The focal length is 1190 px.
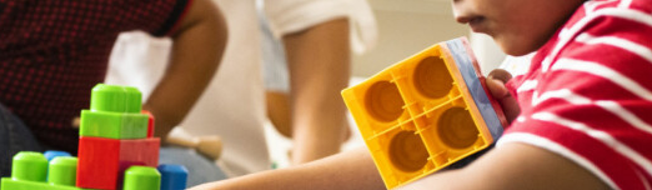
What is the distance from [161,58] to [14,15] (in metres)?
0.38

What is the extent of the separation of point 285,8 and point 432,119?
1200mm

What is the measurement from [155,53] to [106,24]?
28 cm

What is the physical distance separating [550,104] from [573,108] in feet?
0.06

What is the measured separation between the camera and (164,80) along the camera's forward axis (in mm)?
1735

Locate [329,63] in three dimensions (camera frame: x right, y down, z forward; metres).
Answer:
(0.00, -0.05, 2.02)

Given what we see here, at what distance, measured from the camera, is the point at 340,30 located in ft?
6.71

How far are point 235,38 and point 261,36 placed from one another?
20 centimetres

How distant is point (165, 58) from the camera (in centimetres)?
200

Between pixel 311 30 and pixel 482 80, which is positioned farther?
pixel 311 30

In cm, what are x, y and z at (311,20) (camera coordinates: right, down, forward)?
(-3, -13, 202)

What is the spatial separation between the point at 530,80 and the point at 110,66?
4.24 feet

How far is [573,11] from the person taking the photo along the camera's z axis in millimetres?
821

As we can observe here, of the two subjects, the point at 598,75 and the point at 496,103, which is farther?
the point at 496,103

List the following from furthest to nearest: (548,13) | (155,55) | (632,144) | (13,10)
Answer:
(155,55) > (13,10) > (548,13) > (632,144)

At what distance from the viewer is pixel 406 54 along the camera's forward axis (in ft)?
12.1

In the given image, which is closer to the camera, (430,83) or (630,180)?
(630,180)

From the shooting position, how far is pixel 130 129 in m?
1.19

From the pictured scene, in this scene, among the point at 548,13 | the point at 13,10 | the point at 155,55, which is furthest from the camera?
the point at 155,55

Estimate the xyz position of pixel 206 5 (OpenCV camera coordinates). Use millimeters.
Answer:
(-179, -134, 1778)

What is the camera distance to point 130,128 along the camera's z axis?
1.19 meters

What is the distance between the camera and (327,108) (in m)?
1.98

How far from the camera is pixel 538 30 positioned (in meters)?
0.82
